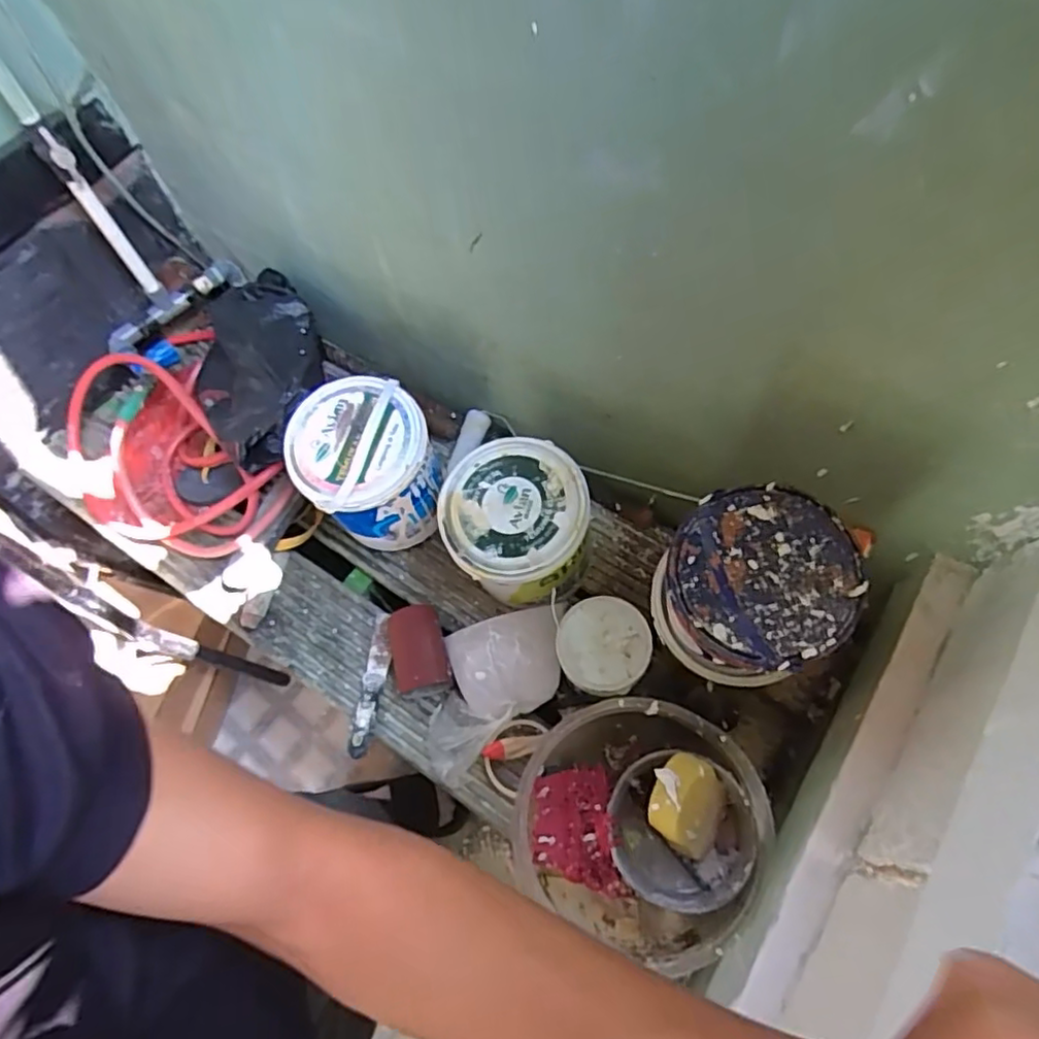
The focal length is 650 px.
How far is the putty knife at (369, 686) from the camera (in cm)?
89.5
